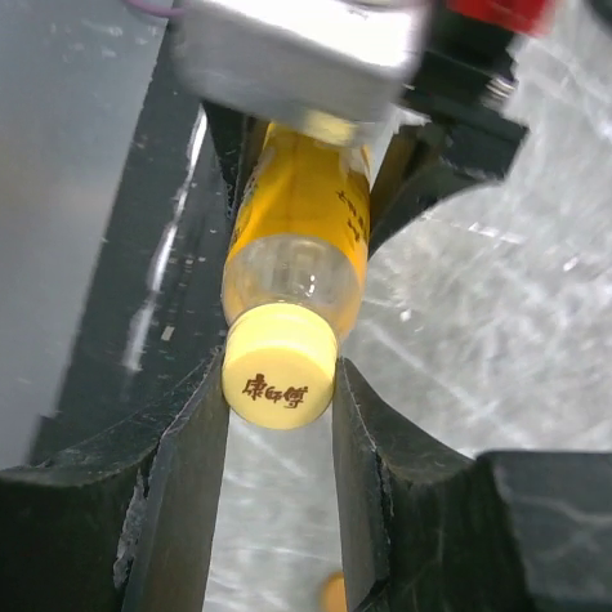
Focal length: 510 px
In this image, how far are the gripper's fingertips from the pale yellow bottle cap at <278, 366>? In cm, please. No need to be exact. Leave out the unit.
2

